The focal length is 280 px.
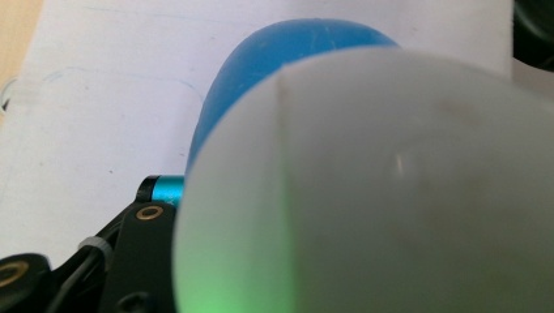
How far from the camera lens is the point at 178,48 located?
0.296 metres

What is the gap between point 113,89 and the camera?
29.0 cm

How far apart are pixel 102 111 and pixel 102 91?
21 millimetres

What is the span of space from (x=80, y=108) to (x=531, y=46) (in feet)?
1.534

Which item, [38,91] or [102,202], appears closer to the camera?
[102,202]

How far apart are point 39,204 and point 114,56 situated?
0.165 m

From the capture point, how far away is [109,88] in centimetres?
29.1

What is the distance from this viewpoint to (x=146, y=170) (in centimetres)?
27.4

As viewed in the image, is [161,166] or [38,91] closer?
[161,166]

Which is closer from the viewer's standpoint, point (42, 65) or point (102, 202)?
point (102, 202)

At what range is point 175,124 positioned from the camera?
0.281m

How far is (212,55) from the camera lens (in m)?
0.293

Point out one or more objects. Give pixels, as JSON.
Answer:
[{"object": "white cap", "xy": [365, 189]}]

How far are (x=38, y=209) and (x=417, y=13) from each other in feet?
1.405

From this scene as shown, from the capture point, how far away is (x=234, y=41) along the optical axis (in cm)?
29.5

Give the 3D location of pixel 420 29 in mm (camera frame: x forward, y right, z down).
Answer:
(290, 149, -131)

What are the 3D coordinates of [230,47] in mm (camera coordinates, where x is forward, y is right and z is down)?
(293, -47, -112)

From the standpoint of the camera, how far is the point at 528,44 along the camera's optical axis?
0.289 metres
